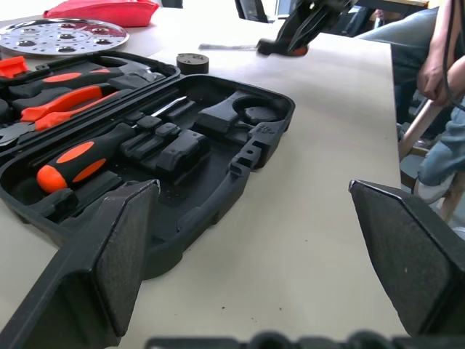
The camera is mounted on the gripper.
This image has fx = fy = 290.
Width of the screwdriver at (75, 165) greater than 10 mm?
1: Yes 2: No
1
Give an estimate of the overall length of the screwdriver at (75, 165).
1: 87 mm 2: 20 mm 3: 10 mm 4: 42 mm
1
Depth of the screwdriver at (75, 165) from the viewer?
1: 411 mm 2: 207 mm 3: 818 mm 4: 1628 mm
2
